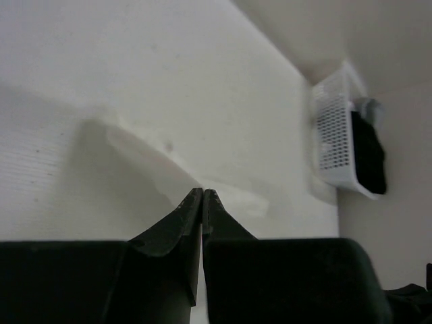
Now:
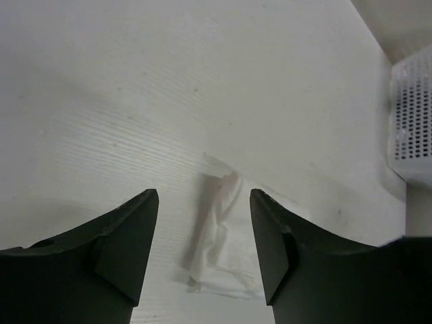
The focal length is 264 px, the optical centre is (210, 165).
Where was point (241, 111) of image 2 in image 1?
[160, 150]
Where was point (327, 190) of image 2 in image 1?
[253, 206]
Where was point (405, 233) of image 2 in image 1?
[338, 232]
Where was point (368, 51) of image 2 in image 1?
[287, 77]
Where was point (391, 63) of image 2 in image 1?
[311, 85]
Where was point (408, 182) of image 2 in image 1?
[338, 187]
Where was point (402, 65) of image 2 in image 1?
[320, 86]
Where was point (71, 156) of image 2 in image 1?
out of view
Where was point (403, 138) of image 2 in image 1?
[325, 150]
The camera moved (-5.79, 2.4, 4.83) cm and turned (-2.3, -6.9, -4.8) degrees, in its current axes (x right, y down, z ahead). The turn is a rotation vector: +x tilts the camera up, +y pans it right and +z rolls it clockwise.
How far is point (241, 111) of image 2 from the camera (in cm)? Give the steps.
In image 1: (160, 150)
Lens distortion: small
Without the rotation = (160, 150) rotated by (2.3, 6.9, 4.8) degrees = (194, 137)
Shift in x = 194 − 241 = -47 px
Pixels from centre = 194 − 210 = -16 px
Depth = (focal length × move right − pixels from centre × move ahead) ÷ shift = (264 × (-5.79) − (-16) × 4.83) ÷ (-47) = (-1528.56 − (-77.28)) ÷ (-47) = -1451.28 ÷ (-47) = 30.9 cm
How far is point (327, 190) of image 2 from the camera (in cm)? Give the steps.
In image 1: (253, 206)
Lens distortion: small
Without the rotation = (253, 206) rotated by (2.3, 6.9, 4.8) degrees = (283, 201)
Shift in x = 283 − 327 = -44 px
Pixels from centre = 283 − 210 = 73 px
Depth = (focal length × move right − pixels from centre × move ahead) ÷ shift = (264 × (-5.79) − 73 × 4.83) ÷ (-44) = (-1528.56 − 352.59) ÷ (-44) = -1881.15 ÷ (-44) = 42.8 cm
